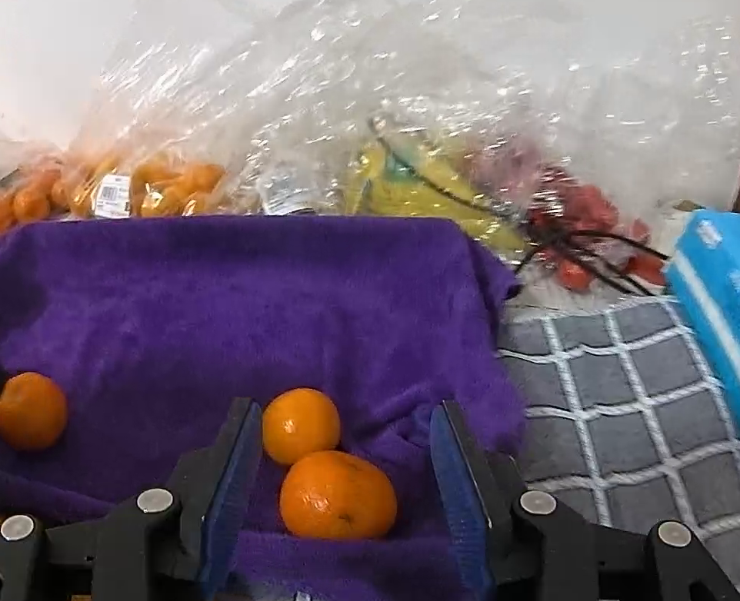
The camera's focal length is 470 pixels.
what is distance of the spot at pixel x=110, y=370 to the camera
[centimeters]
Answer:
Depth: 23.4 centimeters.
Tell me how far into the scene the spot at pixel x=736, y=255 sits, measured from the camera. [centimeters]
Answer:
That's 20.4 centimeters.
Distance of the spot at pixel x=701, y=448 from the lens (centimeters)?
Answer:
I'd estimate 18.2 centimeters.
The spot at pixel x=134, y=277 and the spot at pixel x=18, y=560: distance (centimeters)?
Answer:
I'd say 27.5 centimeters.
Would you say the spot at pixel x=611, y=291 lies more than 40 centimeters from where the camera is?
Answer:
no
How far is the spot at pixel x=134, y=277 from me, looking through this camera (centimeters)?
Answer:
Depth: 29.7 centimeters.
